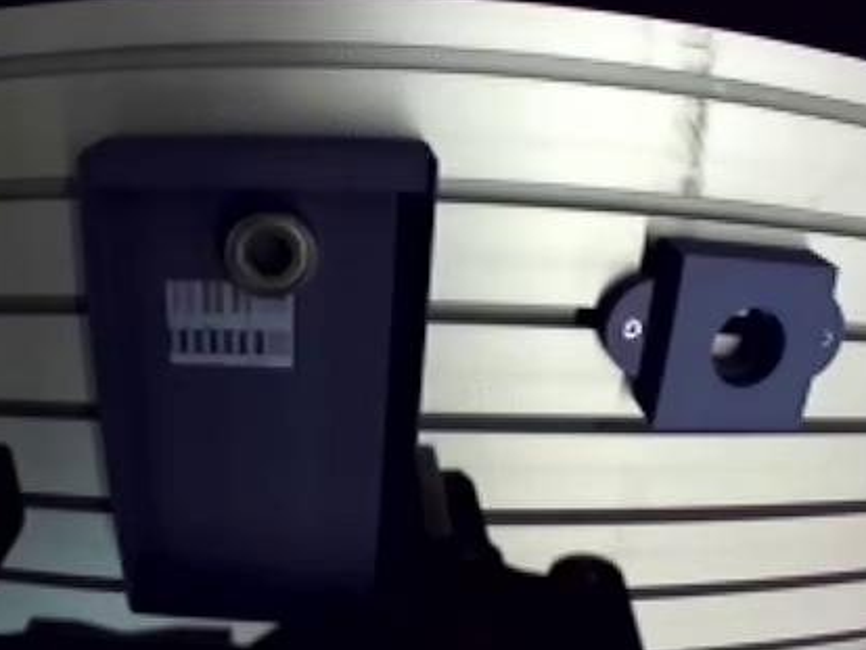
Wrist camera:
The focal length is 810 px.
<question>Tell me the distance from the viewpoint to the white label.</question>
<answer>That's 31 cm.</answer>
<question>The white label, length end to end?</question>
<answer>5 cm or so.</answer>
